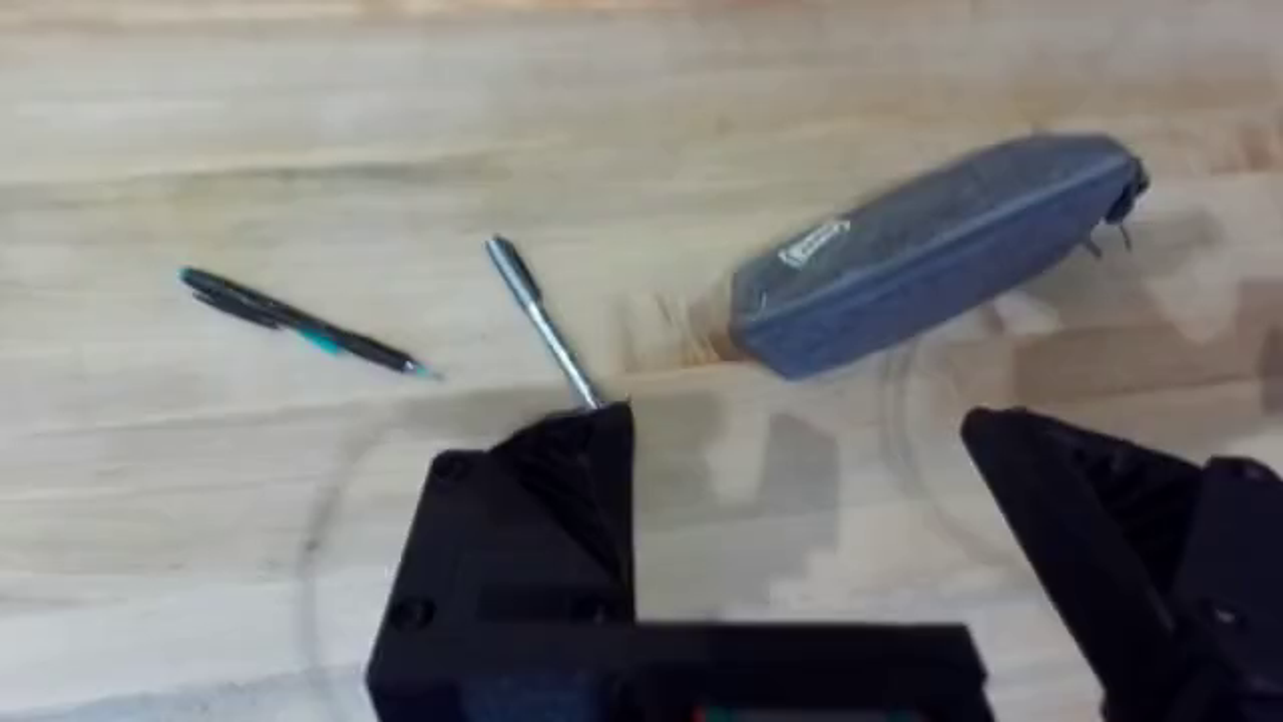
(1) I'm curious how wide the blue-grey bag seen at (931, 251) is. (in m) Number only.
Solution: 0.078
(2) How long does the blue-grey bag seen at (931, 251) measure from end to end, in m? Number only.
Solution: 0.219
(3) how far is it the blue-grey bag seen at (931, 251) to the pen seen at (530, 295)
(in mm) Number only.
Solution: 210
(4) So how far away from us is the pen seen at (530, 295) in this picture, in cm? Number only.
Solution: 41.2
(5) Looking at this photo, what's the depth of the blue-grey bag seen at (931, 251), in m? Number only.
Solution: 0.345
